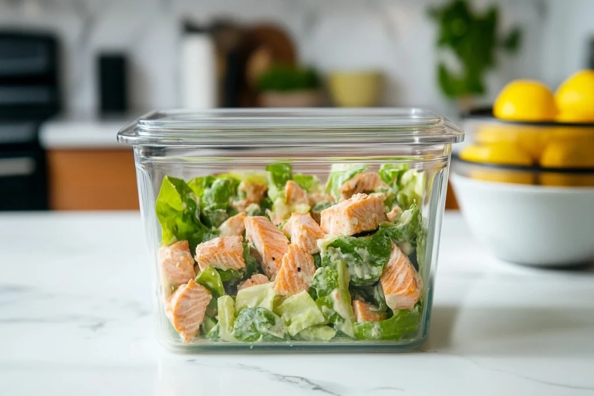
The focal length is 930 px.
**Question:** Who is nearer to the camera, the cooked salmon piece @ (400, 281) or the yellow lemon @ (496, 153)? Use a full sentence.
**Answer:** Between the cooked salmon piece @ (400, 281) and the yellow lemon @ (496, 153), the one closer to the camera is the cooked salmon piece.

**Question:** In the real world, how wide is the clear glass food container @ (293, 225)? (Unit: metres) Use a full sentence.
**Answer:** Width-wise, the clear glass food container @ (293, 225) comes in at 0.164 m.

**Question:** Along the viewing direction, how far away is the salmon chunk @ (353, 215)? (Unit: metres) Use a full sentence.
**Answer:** In camera coordinates, the salmon chunk @ (353, 215) has a depth of 0.506 m.

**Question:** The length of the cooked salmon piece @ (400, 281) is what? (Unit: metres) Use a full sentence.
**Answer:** End to end, the cooked salmon piece @ (400, 281) spans about 0.036 m.

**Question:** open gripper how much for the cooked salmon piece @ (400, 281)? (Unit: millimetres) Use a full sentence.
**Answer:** The span of the cooked salmon piece @ (400, 281) from edge to edge is 22 mm.

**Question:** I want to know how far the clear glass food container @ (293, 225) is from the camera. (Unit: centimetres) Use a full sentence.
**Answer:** The clear glass food container @ (293, 225) appears at a camera distance of 52.0 cm.

